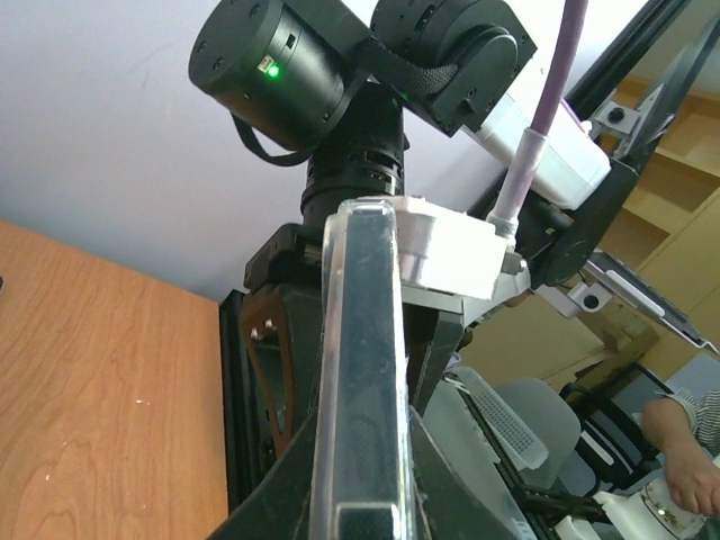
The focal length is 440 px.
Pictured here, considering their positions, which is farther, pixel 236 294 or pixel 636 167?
pixel 236 294

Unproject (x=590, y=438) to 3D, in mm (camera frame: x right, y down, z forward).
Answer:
(1473, 1052, 2747)

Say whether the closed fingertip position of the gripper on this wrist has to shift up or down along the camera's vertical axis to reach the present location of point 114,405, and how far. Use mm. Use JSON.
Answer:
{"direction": "down", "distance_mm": 95}

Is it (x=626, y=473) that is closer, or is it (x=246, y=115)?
(x=246, y=115)

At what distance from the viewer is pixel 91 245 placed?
2.028ft

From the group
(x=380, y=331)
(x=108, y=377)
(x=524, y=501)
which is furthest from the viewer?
(x=524, y=501)

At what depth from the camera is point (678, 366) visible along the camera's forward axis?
116.55 inches

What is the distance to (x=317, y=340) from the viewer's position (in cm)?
18.7

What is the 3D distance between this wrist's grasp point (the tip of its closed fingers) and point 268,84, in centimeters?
15.6

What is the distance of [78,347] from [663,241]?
3.778 metres

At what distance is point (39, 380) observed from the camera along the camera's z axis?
0.393m

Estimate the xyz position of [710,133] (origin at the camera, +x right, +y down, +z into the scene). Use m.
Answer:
(2.600, -1.012, 3.198)

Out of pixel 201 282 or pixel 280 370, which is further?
pixel 201 282

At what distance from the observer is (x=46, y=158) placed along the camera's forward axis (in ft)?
1.785

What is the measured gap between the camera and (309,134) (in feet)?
0.703

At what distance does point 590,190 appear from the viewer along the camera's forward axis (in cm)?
37.8

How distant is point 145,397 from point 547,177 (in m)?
0.434

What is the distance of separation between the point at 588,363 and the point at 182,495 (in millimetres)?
3360

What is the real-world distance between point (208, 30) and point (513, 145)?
0.195m

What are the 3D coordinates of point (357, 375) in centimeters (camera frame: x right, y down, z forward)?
(0.0, 1.4, 6.1)

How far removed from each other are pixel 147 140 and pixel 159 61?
9.9 cm

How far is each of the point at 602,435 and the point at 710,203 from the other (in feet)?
5.988

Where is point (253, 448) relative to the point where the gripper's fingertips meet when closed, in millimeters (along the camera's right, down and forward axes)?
(-113, 158, 383)

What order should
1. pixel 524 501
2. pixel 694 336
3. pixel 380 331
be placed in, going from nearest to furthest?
pixel 380 331 < pixel 694 336 < pixel 524 501

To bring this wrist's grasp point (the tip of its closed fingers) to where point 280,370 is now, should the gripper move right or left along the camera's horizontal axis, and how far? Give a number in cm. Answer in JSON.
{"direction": "left", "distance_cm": 3.8}

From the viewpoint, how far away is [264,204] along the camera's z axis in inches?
26.08

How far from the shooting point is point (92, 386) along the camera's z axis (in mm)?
423
